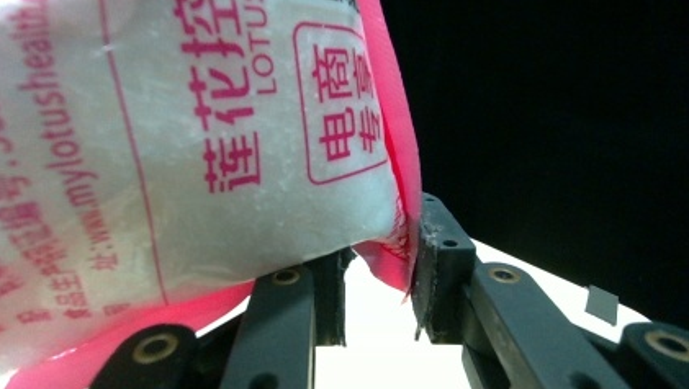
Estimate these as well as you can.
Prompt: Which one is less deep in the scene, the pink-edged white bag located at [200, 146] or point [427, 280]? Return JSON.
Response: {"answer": "pink-edged white bag located at [200, 146]"}

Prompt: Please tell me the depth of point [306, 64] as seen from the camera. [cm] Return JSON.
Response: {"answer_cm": 6.4}

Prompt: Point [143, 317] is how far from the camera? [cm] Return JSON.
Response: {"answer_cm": 7.0}

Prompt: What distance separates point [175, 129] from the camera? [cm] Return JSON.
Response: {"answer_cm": 5.8}

